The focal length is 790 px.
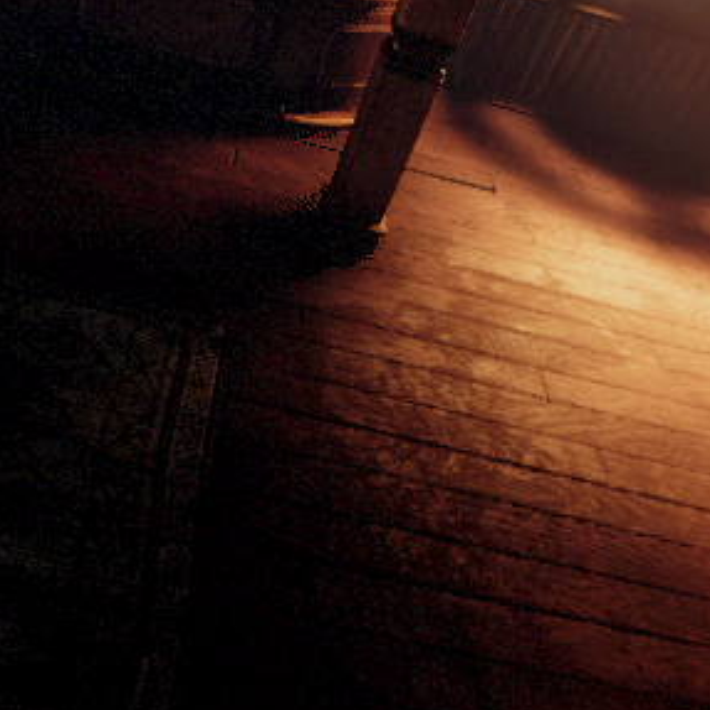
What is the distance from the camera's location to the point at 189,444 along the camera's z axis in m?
3.14

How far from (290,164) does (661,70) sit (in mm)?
3450

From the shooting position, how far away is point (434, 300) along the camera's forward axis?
178 inches

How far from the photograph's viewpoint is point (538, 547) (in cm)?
344

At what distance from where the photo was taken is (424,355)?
13.5 feet

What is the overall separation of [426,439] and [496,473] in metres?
0.33

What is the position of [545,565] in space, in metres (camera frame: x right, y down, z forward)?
(0.74, 0.86, 3.38)

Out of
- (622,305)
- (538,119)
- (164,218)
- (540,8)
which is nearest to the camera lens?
(164,218)

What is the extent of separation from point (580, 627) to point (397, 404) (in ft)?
3.92

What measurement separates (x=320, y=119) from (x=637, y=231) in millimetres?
2347

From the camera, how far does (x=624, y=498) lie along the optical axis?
3.85 meters

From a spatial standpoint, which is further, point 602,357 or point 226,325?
point 602,357

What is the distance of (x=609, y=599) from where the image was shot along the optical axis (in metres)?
3.37

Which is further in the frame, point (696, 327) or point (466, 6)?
point (696, 327)

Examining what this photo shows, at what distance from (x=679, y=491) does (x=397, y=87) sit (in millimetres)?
2333

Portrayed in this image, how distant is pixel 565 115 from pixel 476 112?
2.84ft

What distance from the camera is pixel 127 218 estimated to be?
4127 mm

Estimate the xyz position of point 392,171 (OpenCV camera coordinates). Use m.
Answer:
(0.16, -0.96, 4.29)

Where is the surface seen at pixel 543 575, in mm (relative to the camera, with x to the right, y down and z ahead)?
(719, 886, 3340)

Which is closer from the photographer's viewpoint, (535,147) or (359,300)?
(359,300)

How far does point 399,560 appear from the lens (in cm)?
313

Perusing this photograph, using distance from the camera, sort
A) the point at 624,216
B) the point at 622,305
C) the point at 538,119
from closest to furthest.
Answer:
1. the point at 622,305
2. the point at 624,216
3. the point at 538,119

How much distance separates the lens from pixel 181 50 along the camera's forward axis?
196 inches
